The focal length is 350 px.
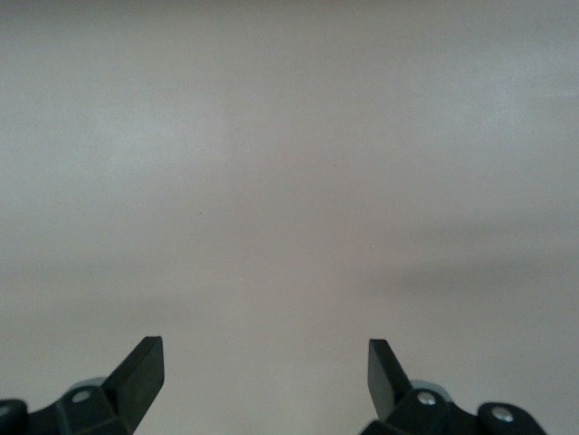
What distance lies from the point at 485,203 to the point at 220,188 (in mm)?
412

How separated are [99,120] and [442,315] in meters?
0.630

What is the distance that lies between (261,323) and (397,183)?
315 mm

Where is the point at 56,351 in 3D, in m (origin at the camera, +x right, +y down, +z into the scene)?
(-0.416, 0.234, 0.613)

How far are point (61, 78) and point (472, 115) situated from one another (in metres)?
0.630

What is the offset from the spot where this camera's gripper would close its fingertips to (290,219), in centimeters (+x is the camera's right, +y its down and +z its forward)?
(0.9, -5.8, 39.1)

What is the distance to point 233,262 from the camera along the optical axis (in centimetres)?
57.1

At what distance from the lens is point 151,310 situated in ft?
1.941

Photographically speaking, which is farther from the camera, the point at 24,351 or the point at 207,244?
the point at 24,351

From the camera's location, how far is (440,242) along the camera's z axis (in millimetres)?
548

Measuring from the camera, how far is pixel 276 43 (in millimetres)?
514

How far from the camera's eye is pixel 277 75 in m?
0.521

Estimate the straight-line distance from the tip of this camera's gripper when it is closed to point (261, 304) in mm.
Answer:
426

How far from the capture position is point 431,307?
0.565m

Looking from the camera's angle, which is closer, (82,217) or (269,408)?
(82,217)

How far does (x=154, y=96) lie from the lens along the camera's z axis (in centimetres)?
53.5

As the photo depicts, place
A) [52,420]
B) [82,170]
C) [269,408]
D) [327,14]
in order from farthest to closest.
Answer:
[269,408] → [82,170] → [327,14] → [52,420]

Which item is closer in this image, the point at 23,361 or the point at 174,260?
the point at 174,260

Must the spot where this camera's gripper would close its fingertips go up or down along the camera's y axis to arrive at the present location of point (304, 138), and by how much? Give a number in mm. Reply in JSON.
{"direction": "up", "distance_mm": 183}

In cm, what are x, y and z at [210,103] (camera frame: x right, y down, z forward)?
(-12.4, -17.5, 53.3)

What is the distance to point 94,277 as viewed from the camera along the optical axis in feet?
1.927

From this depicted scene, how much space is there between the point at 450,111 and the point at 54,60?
60.6cm

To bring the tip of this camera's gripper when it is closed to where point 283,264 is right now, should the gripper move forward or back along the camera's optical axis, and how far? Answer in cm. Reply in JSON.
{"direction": "forward", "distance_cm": 40.3}

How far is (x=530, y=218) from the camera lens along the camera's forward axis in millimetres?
535

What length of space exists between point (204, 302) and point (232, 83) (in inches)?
13.86

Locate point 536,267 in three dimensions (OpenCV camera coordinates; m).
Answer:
(0.385, 0.077, 0.546)

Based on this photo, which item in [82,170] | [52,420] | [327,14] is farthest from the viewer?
[82,170]
